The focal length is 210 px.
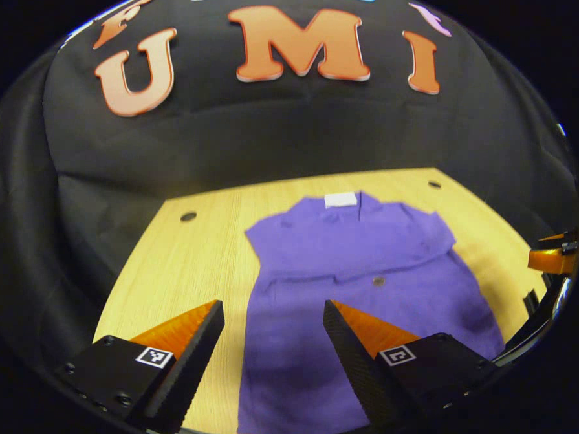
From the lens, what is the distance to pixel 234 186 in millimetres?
725

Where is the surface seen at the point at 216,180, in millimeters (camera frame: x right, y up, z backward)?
(-256, 150, -690)

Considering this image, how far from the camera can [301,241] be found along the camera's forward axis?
472 mm

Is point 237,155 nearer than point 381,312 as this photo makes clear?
No

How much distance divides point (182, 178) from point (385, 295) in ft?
2.376

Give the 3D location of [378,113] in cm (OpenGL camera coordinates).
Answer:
(31.0, 39.6, -57.5)

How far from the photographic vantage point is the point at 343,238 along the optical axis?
1.527 feet

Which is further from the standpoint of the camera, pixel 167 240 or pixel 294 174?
pixel 294 174

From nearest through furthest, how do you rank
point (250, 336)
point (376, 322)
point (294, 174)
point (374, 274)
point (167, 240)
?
point (376, 322), point (250, 336), point (374, 274), point (167, 240), point (294, 174)

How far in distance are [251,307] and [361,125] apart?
0.671 m

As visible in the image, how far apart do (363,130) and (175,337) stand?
0.742 metres

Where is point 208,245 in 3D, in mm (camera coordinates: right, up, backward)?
(-211, -85, -509)

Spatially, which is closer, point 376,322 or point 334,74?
point 376,322

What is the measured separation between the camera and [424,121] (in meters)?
0.615

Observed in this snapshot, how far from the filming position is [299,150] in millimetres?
653

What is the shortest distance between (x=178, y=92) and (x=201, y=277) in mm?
596

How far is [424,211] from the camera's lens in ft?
1.723

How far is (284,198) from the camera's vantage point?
0.644m

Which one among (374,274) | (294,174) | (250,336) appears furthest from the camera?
(294,174)

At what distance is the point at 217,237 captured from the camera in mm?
532

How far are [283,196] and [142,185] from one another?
54.1 cm

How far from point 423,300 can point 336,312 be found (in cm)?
29.4

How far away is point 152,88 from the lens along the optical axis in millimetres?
415
